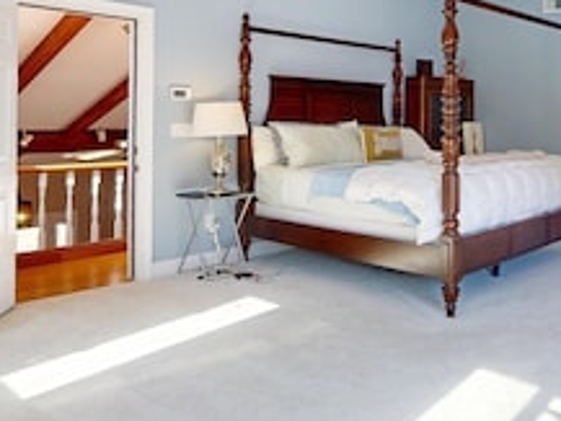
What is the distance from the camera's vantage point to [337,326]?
3.78 meters

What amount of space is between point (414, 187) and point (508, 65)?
12.8ft

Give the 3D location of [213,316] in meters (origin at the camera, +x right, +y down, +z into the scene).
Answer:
(-0.38, 0.62, 4.05)

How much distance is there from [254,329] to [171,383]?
0.81m

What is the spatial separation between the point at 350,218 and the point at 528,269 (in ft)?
5.48

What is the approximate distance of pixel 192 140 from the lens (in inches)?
203

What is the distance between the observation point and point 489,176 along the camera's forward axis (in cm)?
431

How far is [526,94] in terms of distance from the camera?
6915mm

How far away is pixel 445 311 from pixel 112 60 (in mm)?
5059

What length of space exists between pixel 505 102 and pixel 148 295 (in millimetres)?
4843

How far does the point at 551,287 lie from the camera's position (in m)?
4.44

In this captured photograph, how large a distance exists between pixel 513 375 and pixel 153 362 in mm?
1768

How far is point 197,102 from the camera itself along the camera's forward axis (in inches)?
200

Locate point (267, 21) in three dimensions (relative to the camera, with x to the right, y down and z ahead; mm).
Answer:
(-86, -1760, 5458)

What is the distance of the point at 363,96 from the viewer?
253 inches

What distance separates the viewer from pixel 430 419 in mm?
2615

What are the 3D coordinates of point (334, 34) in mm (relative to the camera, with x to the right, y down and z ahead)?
(590, -1831, 6050)

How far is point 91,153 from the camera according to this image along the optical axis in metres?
7.54
